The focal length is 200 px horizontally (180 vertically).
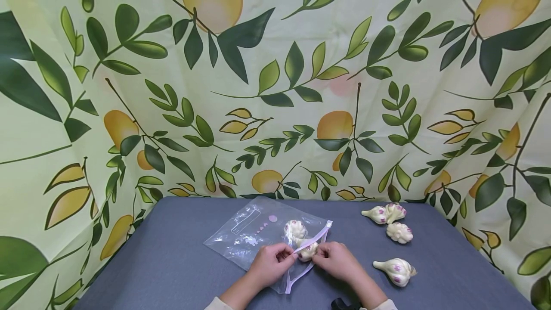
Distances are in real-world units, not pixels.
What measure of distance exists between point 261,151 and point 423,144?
1.619 ft

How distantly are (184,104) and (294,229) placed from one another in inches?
18.92

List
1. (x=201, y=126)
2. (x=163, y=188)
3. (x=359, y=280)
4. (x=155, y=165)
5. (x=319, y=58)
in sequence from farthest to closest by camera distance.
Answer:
(x=163, y=188) > (x=155, y=165) > (x=201, y=126) > (x=319, y=58) > (x=359, y=280)

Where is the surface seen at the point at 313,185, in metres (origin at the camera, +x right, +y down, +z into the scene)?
(0.139, 0.121, 0.712)

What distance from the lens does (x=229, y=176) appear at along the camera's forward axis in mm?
687

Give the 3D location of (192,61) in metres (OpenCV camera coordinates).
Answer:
(-0.188, -0.240, 0.457)

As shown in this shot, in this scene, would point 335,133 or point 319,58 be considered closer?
point 319,58

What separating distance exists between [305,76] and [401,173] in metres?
0.493

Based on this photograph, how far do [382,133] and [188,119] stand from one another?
57.0cm

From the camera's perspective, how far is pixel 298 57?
461 millimetres

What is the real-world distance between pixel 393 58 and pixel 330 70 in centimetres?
14.9

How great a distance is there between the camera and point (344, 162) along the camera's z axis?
2.144 feet

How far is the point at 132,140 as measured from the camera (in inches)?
22.30

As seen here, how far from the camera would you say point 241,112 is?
0.539 meters

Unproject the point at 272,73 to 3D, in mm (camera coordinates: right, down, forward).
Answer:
(-5, -220, 483)

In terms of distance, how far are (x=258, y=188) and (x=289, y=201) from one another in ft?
0.421

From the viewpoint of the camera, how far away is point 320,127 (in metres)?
0.574

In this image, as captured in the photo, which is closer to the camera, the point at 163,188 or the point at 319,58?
the point at 319,58

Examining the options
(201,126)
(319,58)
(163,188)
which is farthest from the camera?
(163,188)

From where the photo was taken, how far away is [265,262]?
1.433 ft

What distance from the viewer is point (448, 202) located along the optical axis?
678mm

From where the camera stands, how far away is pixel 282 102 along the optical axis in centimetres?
53.1

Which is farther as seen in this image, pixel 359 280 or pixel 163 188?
pixel 163 188
